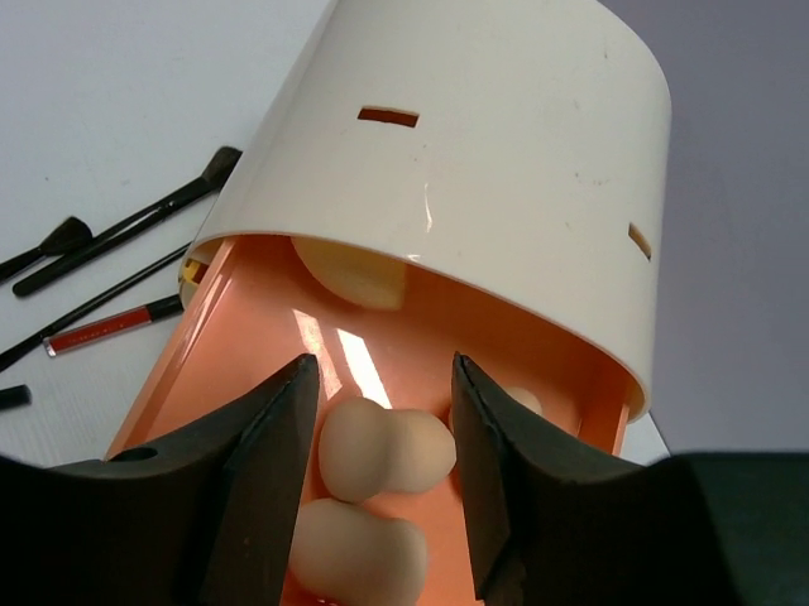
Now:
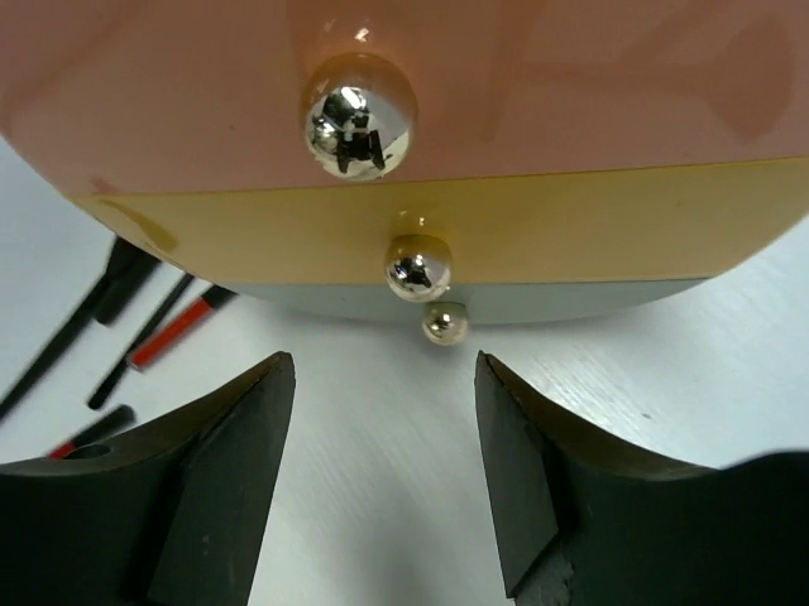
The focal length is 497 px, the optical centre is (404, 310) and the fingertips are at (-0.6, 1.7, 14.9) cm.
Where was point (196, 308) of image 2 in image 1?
[135, 315]
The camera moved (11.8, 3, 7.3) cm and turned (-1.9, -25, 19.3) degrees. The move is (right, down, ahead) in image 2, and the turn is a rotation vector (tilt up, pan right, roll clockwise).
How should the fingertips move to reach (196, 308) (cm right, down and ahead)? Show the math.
Match in image 1: (135, 315)
Lens distortion: small
Corrected for the turn = (135, 315) rotated by (1.9, 25, -19.3) degrees = (383, 343)
Parallax in x = 383 − 196 = 187 px
Pixels from centre = 383 − 404 = -21 px
Depth = (focal length × move right − pixels from centre × move ahead) / parallax = (497 × 11.8 − (-21) × 7.3) / 187 = (5864.6 − (-153.3)) / 187 = 6017.9 / 187 = 32.2 cm
Right of the camera ≈ -13.6 cm
Down from the camera ≈ -0.1 cm
Offset = (right, down, depth) − fingertips = (-13.6, -0.1, 32.2) − (-0.6, 1.7, 14.9) = (-13.0, -1.8, 17.3) cm
Would the fingertips close on that exact spot? no
